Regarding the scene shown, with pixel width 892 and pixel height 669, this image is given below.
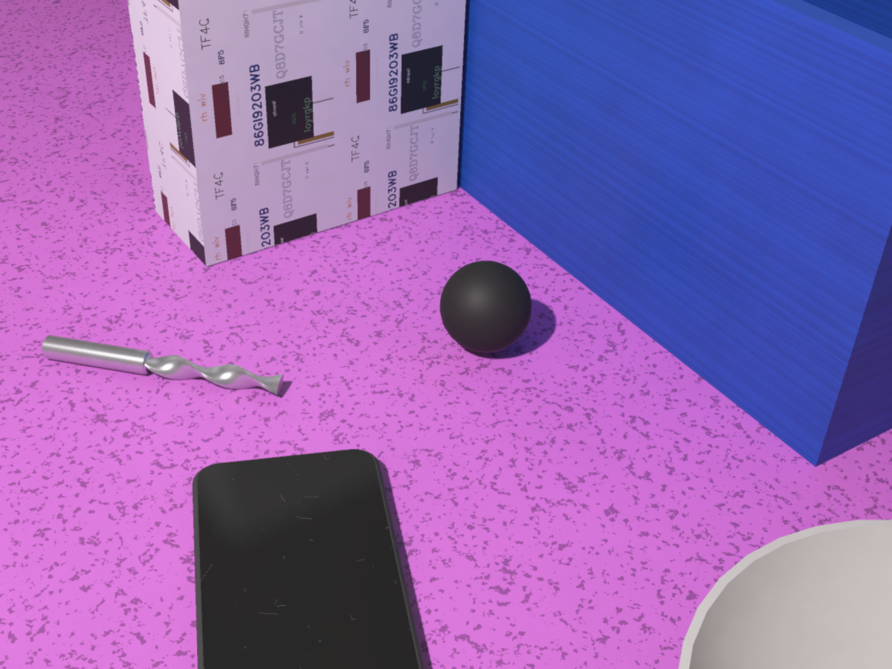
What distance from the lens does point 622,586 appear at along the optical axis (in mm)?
408

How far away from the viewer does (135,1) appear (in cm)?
52.6

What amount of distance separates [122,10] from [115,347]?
1.395 feet

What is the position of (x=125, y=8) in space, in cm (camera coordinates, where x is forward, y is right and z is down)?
(83.2, -23.4, -23.8)

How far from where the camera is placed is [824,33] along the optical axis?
394 mm

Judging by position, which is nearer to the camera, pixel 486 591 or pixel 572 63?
pixel 486 591

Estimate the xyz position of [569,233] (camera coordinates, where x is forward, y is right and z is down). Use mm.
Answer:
(561, 61, -50)

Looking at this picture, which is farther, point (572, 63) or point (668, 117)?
point (572, 63)

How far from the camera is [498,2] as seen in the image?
553mm

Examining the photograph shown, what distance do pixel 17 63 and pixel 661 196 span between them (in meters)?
0.468

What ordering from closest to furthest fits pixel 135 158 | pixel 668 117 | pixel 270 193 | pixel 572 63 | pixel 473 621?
pixel 473 621 < pixel 668 117 < pixel 572 63 < pixel 270 193 < pixel 135 158

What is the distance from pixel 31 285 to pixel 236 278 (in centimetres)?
9.7

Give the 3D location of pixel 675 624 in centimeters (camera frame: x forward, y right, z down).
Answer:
(39.5, 8.0, 10.0)

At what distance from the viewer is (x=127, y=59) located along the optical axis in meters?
0.760

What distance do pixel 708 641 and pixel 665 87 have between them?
0.755 feet

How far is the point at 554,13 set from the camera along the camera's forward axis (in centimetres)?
51.8

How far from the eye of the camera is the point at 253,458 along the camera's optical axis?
45.5 centimetres

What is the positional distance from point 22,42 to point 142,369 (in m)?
0.391

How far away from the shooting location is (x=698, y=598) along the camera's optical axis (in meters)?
0.405

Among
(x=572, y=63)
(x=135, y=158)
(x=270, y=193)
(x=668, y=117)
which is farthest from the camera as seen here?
(x=135, y=158)

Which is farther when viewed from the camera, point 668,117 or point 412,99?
point 412,99

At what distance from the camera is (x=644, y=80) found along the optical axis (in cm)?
48.1

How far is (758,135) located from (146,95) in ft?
0.964
